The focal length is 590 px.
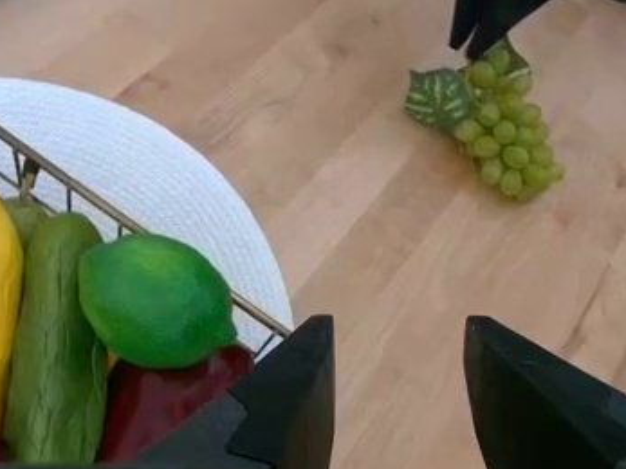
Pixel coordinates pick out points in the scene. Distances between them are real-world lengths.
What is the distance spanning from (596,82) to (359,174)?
28.1cm

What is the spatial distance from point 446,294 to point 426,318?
0.084 ft

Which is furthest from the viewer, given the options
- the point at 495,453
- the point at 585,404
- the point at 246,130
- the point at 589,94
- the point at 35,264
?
the point at 589,94

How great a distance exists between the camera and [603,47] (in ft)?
1.89

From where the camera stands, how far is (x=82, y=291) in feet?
0.79

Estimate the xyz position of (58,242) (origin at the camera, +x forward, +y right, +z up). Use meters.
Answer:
(0.261, -0.111, -0.004)

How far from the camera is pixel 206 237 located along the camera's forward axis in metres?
0.40

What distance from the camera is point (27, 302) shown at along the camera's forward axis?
255 millimetres

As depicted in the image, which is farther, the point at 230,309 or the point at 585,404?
the point at 230,309

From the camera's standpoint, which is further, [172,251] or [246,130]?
[246,130]

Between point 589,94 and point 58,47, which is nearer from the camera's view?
point 58,47

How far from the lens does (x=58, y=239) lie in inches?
10.32

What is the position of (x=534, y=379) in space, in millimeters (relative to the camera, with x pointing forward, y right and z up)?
(74, 29, -19)

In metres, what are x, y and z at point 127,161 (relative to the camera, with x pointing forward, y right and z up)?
(0.405, -0.126, 0.050)

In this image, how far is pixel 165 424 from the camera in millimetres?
250

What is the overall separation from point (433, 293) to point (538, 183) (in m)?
0.12

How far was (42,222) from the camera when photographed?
0.27 m

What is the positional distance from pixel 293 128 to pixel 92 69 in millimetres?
149

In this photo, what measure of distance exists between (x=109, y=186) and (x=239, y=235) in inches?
3.60

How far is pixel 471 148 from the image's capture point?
0.46 metres

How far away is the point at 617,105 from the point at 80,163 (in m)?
0.48

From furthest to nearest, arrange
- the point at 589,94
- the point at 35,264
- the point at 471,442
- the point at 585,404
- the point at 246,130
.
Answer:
the point at 589,94 > the point at 246,130 > the point at 471,442 > the point at 35,264 > the point at 585,404

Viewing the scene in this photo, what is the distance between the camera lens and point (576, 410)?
0.07 meters
